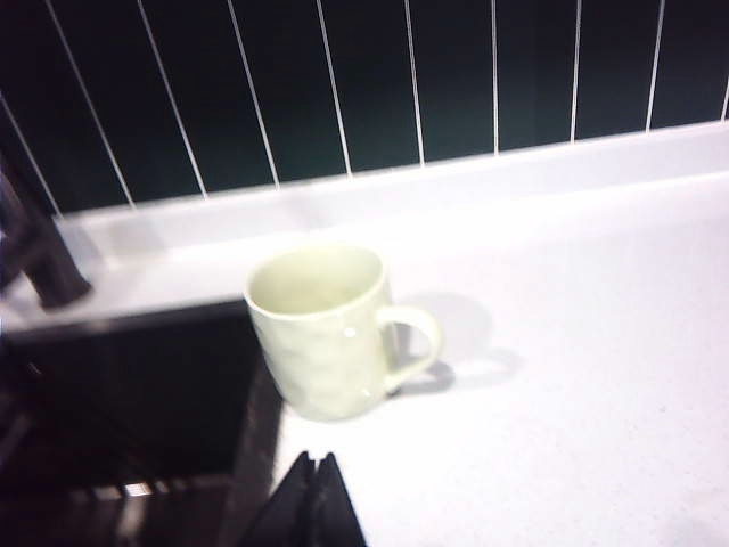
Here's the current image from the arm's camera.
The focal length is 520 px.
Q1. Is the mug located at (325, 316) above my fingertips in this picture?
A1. yes

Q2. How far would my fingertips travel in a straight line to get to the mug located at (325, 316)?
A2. 18.7 cm

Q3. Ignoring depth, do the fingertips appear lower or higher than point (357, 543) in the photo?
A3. higher

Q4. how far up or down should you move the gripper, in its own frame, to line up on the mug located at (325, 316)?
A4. 8.6 cm down

